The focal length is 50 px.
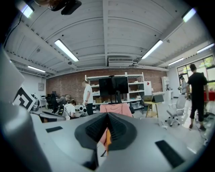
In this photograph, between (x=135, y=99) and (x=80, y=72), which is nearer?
(x=135, y=99)

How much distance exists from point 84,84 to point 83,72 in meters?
1.641

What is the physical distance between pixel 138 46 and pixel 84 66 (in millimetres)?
3226

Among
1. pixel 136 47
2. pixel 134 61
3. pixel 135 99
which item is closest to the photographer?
pixel 136 47

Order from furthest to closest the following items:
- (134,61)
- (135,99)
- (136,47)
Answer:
(134,61) > (135,99) > (136,47)

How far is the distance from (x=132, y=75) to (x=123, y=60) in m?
0.899

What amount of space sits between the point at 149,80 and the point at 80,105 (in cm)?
499.8

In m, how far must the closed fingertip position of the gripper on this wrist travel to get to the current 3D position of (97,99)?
2.344

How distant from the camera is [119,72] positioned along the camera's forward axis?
3.070 metres

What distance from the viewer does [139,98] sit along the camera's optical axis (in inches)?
95.83

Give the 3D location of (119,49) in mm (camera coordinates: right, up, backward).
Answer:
(529, 1630, -1905)

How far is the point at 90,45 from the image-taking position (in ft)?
5.120

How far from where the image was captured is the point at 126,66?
2.942m

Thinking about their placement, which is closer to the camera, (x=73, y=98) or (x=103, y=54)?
(x=103, y=54)

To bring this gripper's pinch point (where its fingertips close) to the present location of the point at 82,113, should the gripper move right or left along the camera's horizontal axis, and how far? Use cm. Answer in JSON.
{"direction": "left", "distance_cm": 116.7}

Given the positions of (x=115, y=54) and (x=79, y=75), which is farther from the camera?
(x=79, y=75)

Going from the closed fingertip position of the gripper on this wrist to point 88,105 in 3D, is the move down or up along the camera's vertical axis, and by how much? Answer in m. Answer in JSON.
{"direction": "down", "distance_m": 0.607}

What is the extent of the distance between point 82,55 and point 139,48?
2.654 meters

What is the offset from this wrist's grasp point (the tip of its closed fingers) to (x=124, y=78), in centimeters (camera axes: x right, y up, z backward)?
(73.2, 40.5, -196.8)

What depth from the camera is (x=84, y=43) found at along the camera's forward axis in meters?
1.397

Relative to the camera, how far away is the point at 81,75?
3073 mm

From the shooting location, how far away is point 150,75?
3057 mm

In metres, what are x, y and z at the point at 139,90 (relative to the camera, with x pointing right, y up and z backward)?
(1.817, -0.175, -2.586)

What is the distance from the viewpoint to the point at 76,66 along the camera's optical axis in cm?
301.8

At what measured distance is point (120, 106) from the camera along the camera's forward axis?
1.106 meters

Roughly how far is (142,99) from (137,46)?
2456 mm

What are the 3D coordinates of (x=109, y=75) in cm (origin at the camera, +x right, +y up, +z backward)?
(14.4, 71.5, -306.1)
